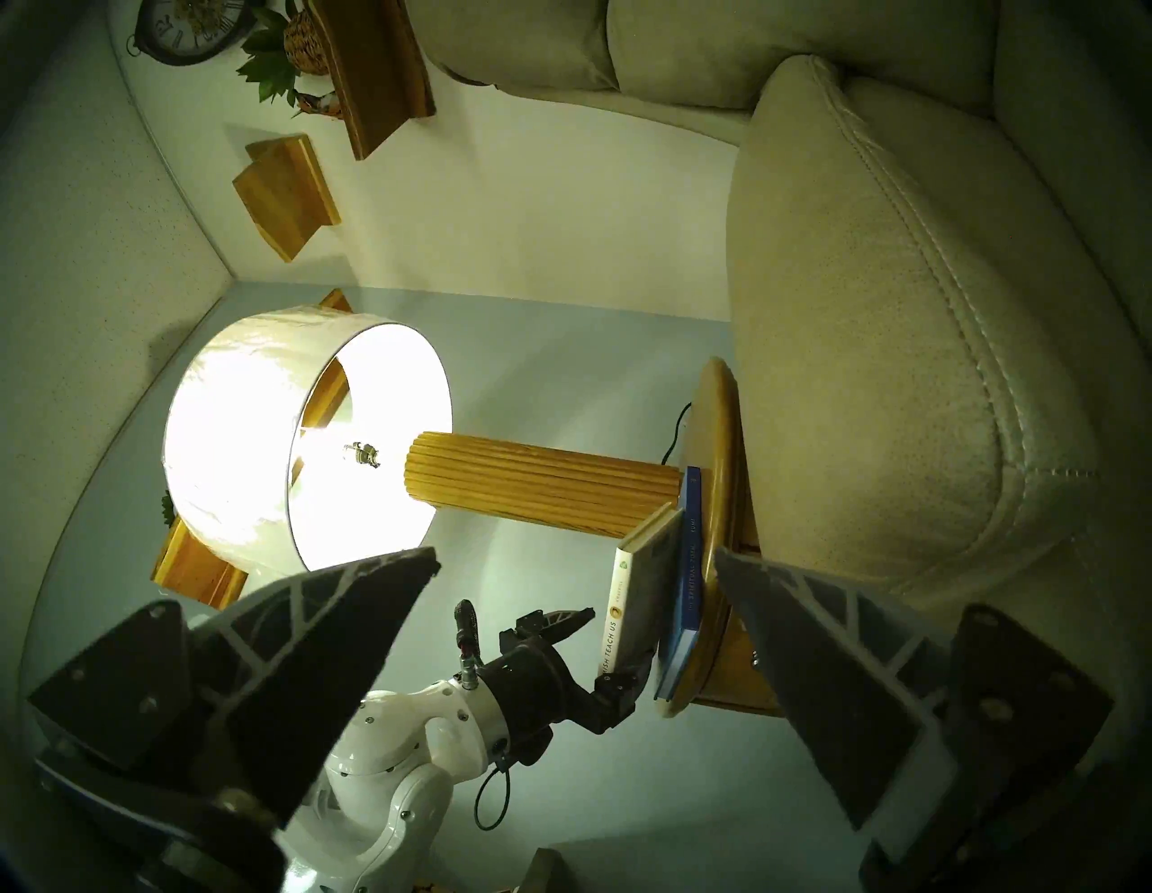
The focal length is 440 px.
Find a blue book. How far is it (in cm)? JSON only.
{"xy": [681, 630], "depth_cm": 34.4}
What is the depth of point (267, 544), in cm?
54.0
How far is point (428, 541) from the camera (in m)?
1.01
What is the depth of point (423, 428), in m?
0.91
